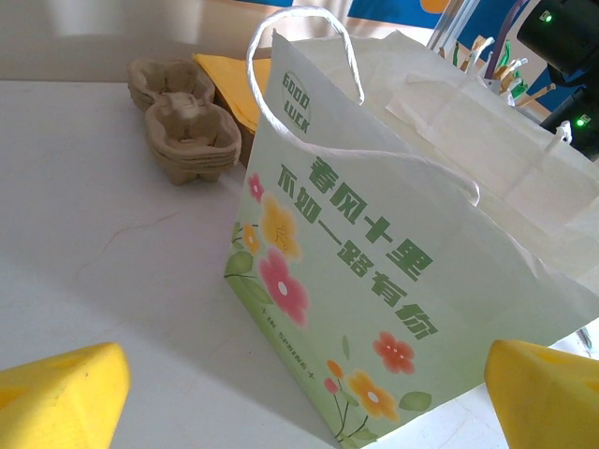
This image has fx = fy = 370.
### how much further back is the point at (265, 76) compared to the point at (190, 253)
roughly 7.6 inches

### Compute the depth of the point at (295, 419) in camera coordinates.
roughly 12.7 inches

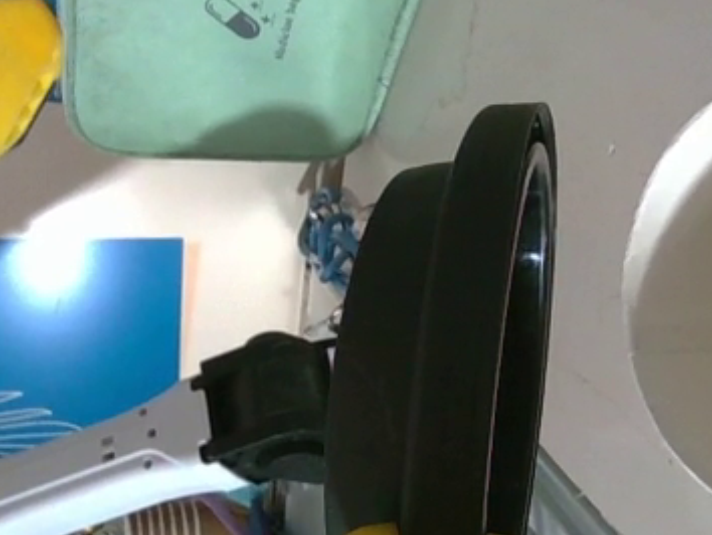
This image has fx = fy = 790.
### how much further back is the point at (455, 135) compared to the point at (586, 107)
roughly 5.3 inches

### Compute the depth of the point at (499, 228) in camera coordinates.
roughly 3.5 inches

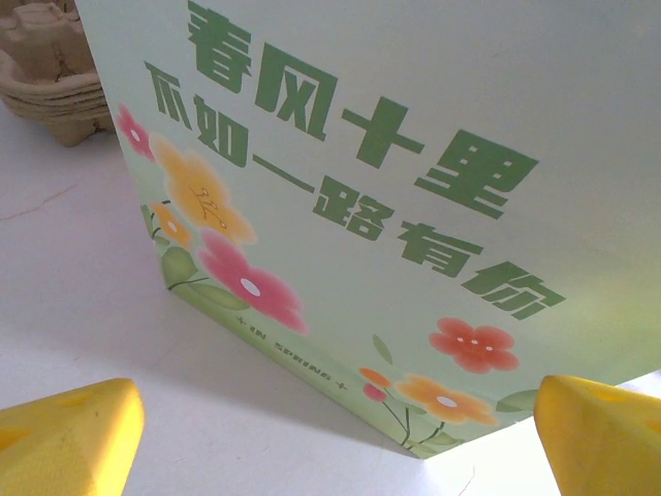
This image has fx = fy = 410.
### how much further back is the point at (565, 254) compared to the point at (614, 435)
roughly 0.9 inches

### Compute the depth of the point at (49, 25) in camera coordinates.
roughly 13.0 inches

